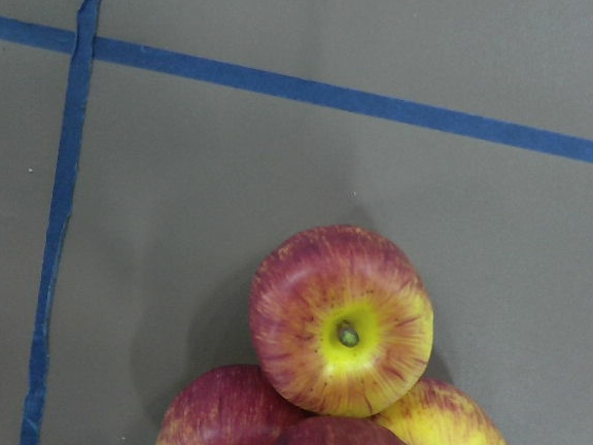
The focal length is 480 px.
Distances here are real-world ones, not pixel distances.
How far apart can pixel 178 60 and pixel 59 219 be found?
0.089m

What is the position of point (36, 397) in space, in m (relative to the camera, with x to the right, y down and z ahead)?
(-0.123, 0.082, 0.225)

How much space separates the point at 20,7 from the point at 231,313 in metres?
0.163

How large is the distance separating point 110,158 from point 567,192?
0.207 meters

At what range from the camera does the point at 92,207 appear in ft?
0.715

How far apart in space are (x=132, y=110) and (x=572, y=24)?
0.649 ft

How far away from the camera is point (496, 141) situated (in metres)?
0.214

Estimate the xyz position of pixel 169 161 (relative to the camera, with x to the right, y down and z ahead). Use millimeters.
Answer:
(-57, -27, 216)

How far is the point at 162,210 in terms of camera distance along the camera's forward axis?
0.218m

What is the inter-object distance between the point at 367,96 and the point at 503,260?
98 mm

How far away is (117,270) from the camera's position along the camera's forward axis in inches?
8.68

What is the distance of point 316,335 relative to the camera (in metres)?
0.163

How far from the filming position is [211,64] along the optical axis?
0.212 metres

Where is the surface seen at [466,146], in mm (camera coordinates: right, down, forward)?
(77, -34, 214)

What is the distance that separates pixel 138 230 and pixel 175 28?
0.090 m

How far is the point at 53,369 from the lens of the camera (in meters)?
0.224

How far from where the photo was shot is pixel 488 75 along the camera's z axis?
21.2 cm

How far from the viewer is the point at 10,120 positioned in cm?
21.5
